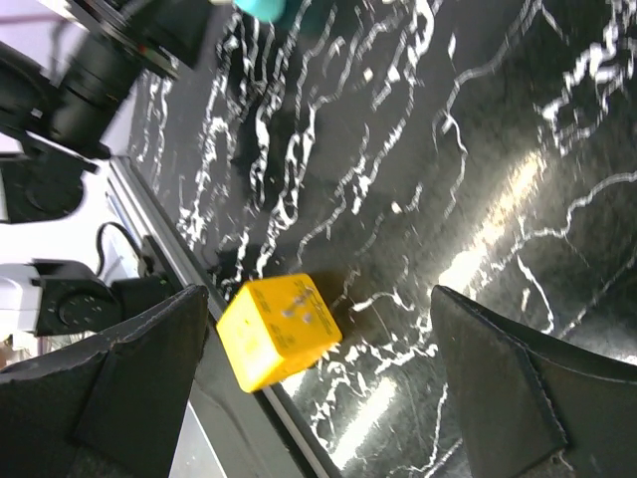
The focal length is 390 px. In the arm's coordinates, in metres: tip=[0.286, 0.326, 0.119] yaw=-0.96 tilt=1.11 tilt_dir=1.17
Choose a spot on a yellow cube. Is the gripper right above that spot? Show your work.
Yellow cube: pixel (277, 328)
Where the gripper would land: (452, 275)
Error right in the picture: about -0.100 m
Error up in the picture: about -0.038 m
Picture right, in the arm's axes = (cos(yaw), sin(yaw)) = (cos(-0.96), sin(-0.96)) = (0.574, -0.819)
Picture up, in the arm's axes = (-sin(yaw), cos(yaw)) = (0.819, 0.574)
Move = error right * picture right + error up * picture up = -0.100 * (0.574, -0.819) + (-0.038) * (0.819, 0.574) = (-0.089, 0.060) m
Goal = tip + move = (0.286, 0.326) + (-0.089, 0.060) = (0.197, 0.386) m
Distance to move = sqrt((-0.089)^2 + 0.060^2) = 0.107 m
Lined up (within 0.02 m)? 0.107 >= 0.02, so no
